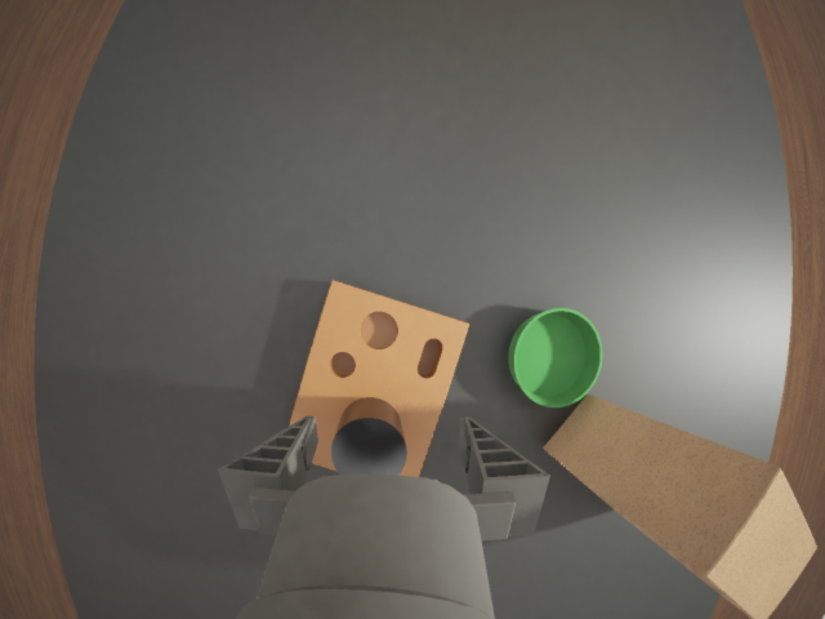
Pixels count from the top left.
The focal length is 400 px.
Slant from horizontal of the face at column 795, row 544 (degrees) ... 0 degrees
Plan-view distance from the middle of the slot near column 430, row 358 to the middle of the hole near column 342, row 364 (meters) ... 0.05 m
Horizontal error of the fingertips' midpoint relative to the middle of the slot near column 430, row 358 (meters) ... 0.04 m
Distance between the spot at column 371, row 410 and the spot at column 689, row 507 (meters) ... 0.17 m
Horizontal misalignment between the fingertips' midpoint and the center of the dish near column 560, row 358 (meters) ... 0.12 m
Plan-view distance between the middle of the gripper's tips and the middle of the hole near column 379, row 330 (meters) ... 0.04 m
